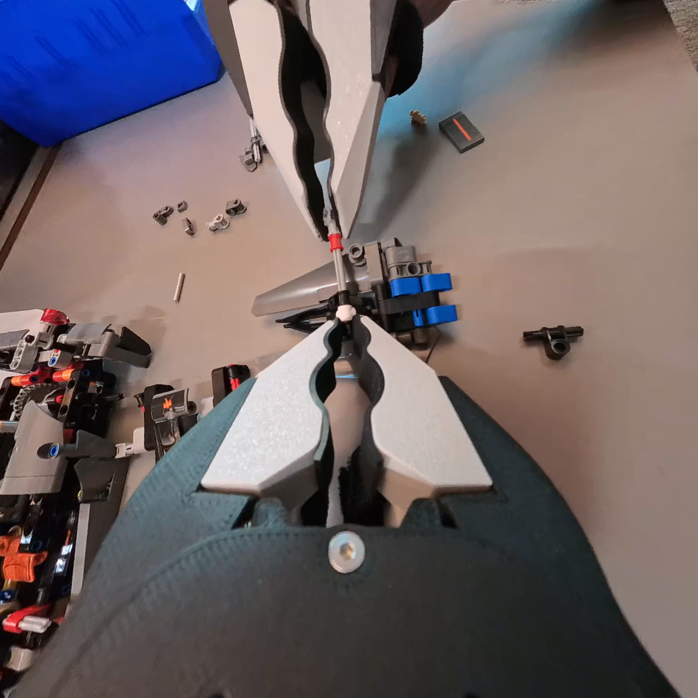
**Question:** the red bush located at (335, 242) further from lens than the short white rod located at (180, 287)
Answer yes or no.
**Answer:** no

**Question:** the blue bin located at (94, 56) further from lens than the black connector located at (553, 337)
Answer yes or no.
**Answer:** yes

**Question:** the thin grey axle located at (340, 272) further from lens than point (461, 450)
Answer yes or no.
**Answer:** yes

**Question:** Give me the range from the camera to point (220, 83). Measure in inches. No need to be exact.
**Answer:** I'd say 12in.

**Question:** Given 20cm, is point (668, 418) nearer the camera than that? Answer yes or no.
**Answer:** yes

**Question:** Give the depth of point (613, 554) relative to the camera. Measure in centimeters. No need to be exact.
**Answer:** I'd estimate 11cm.

